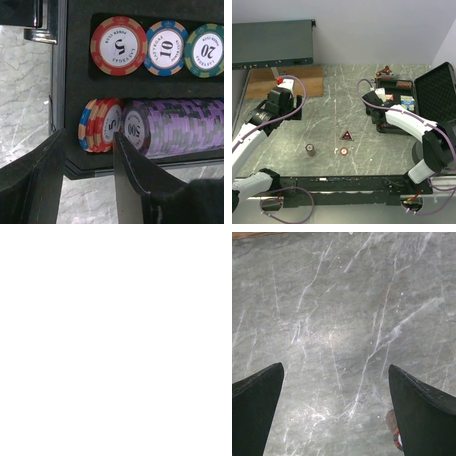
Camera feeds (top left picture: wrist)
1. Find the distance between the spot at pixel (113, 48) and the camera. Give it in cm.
17.4 cm or so.
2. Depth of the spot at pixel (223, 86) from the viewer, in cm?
The camera is 19.1 cm from the spot at pixel (223, 86).
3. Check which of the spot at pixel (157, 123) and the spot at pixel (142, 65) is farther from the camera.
The spot at pixel (142, 65) is farther.
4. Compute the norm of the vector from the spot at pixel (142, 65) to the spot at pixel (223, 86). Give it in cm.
Best guess: 6.1 cm.
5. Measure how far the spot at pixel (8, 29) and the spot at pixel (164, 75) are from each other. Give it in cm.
approx 11.9 cm
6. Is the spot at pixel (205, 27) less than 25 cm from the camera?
yes
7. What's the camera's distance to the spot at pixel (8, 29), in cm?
18.2 cm.
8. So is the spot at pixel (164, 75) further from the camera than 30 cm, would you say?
no
